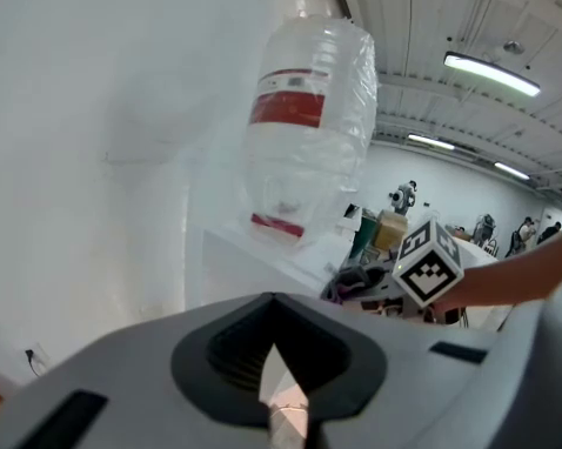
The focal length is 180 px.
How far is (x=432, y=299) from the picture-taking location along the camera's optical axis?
0.18 m

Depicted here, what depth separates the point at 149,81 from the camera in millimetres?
306

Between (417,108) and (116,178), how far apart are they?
4332 mm

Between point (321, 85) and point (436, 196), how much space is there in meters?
5.72

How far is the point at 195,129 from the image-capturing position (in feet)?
1.58

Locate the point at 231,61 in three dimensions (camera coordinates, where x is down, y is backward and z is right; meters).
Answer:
(-0.581, -0.469, -0.178)

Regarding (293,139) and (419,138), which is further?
(419,138)

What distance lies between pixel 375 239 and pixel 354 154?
3209 millimetres

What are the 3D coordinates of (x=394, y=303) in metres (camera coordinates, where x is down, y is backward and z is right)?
(0.119, -0.227, 0.165)

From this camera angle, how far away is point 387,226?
9.541 feet

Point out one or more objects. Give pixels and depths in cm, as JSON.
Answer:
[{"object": "bottle", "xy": [309, 128], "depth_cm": 24.6}]

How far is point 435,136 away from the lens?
10.121ft

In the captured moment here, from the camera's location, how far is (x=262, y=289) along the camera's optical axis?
29.9cm

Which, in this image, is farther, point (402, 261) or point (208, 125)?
point (208, 125)

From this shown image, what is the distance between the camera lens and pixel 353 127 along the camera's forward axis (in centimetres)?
25.9

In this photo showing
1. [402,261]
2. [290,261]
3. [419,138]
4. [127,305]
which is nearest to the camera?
[402,261]

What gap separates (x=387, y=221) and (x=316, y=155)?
338.1cm

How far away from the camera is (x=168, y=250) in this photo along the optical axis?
0.55 metres
